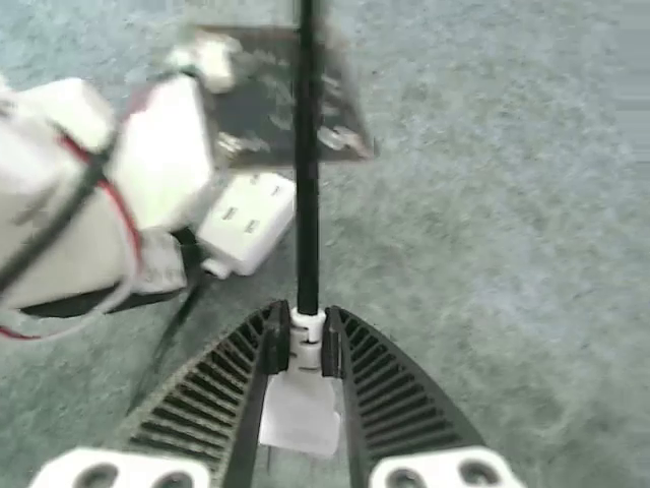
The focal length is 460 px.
Q1. From pixel column 538, row 203, how far is the outlet block at column 248, row 224 in centimeters?
A1. The actual distance between pixel column 538, row 203 and the outlet block at column 248, row 224 is close to 15.3 centimeters.

Q2. From where this photo was taken, how far away is pixel column 525, row 202 in centimeters?
A2. The depth of pixel column 525, row 202 is 24.6 centimeters.

Q3. Could you tell me how far apart pixel column 108, row 417 and pixel column 525, row 202 really are in centimeters?
A3. distance from pixel column 108, row 417 to pixel column 525, row 202 is roughly 22.8 centimeters

Q4. How far is pixel column 428, row 349 away from pixel column 182, row 362 in centimeters?
A4. distance from pixel column 428, row 349 to pixel column 182, row 362 is roughly 11.4 centimeters

Q5. Say how far pixel column 120, row 51 is from pixel column 121, row 363. Report lengths in centimeters.
A5. Between pixel column 120, row 51 and pixel column 121, row 363, the distance is 18.5 centimeters.

Q6. farther from camera: pixel column 428, row 349 than pixel column 120, row 51? Write 1 for yes and 0 for no.
A6. 0

Q7. ok so pixel column 538, row 203 and pixel column 182, row 362, which one is further away from the camera in this shot
A7. Comparing pixel column 182, row 362 and pixel column 538, row 203, the more distant object is pixel column 538, row 203.

